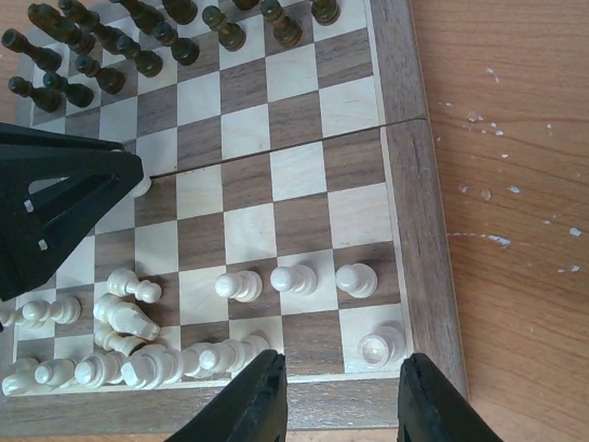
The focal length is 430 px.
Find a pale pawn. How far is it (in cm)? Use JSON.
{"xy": [123, 282], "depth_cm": 23.2}
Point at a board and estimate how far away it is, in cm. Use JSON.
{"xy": [284, 157], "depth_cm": 22.8}
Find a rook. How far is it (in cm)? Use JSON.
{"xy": [44, 57], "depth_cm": 29.2}
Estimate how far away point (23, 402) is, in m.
0.256
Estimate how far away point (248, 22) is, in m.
0.254
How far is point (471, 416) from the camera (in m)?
0.063
